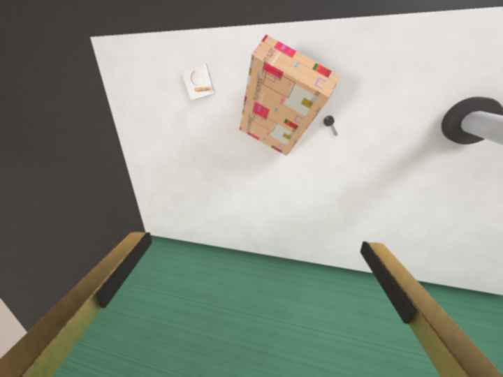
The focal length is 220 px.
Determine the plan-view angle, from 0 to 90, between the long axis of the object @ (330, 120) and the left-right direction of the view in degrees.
56°
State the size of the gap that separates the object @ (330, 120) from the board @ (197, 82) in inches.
11 inches
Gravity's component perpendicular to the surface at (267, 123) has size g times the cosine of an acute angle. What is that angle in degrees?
43°
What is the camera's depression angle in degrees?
60°
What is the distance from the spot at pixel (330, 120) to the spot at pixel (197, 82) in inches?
13 inches
